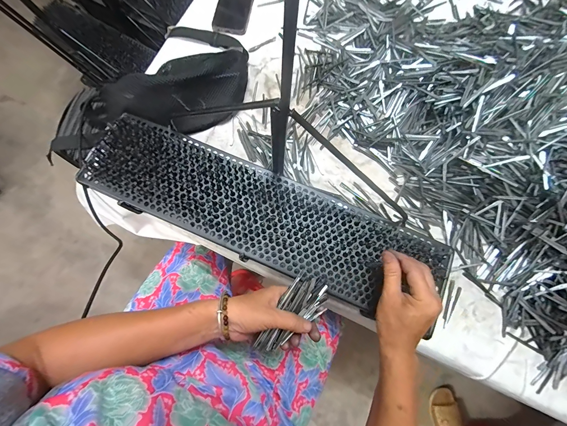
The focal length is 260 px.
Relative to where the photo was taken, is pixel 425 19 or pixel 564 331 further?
pixel 425 19

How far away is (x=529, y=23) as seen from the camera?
491 mm

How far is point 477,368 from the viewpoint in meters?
0.426

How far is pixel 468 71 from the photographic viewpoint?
0.489 meters

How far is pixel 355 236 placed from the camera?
1.298ft

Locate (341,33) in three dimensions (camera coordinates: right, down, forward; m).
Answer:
(0.132, -0.405, 0.577)

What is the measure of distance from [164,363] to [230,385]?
0.297 ft

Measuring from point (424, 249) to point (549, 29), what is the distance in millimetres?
491

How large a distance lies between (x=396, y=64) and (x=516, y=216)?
0.376 m

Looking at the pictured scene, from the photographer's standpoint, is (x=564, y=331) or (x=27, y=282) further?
(x=27, y=282)

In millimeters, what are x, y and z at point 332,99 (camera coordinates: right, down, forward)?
(103, -236, 533)

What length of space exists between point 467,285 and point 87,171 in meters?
0.670

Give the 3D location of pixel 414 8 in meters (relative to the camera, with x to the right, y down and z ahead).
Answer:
(0.302, -0.470, 0.590)

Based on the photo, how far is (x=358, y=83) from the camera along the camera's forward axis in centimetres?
53.9

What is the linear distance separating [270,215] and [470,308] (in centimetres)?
38.5

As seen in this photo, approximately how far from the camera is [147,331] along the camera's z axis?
304mm

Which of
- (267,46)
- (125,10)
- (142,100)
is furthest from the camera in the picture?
(125,10)

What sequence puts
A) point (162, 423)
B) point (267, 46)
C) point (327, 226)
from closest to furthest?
point (162, 423), point (327, 226), point (267, 46)

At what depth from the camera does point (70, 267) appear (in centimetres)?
102.3

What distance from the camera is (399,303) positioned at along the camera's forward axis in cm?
31.0

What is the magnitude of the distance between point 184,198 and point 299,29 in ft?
1.550

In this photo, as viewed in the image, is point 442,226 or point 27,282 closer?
point 442,226

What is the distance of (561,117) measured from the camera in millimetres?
431
